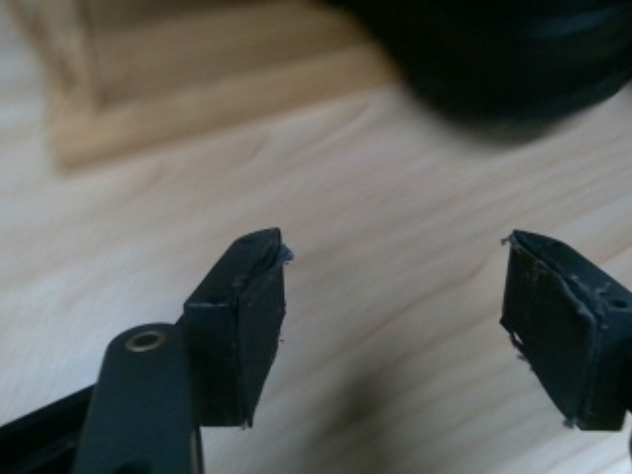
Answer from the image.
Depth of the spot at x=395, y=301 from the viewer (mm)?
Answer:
147 millimetres, roughly.
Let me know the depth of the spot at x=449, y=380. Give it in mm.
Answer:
Around 132 millimetres.
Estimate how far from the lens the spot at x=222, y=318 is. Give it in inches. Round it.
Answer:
That's 3 inches.
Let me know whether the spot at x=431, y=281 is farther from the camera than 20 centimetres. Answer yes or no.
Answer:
no
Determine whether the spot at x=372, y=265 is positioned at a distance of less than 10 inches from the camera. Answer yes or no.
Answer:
yes
